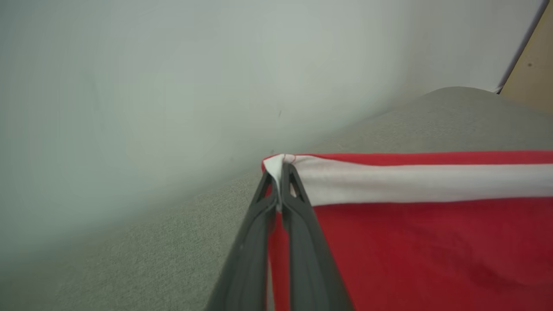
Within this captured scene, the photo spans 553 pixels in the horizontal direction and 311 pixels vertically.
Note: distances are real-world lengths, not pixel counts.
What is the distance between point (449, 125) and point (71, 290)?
0.564 meters

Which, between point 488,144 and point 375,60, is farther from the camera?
point 375,60

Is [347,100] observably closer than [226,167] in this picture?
No

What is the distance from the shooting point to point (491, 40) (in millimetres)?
673

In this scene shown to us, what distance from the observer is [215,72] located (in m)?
0.315

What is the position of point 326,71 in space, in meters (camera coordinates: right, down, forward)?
(0.100, -0.188, 0.418)

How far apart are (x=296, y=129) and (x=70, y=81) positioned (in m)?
0.359

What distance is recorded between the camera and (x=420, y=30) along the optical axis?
49.2 cm

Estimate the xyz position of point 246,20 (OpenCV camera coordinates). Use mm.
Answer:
(-44, -211, 300)

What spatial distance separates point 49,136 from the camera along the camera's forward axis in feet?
0.811

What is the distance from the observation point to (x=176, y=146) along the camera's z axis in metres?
0.336

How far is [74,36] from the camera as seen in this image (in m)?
0.218

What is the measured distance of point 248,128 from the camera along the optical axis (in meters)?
0.391

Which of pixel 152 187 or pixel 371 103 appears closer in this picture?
pixel 152 187

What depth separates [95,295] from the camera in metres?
0.178

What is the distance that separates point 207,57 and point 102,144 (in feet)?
0.622

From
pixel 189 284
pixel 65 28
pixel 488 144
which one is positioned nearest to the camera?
pixel 189 284

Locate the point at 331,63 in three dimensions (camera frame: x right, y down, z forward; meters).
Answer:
(0.110, -0.203, 0.414)

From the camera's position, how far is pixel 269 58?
34.7 centimetres

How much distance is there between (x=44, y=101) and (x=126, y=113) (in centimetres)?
8.4

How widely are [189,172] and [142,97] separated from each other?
14.2 cm

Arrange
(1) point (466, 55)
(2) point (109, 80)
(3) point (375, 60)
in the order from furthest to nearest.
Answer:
(1) point (466, 55)
(3) point (375, 60)
(2) point (109, 80)

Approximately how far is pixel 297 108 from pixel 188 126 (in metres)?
0.214
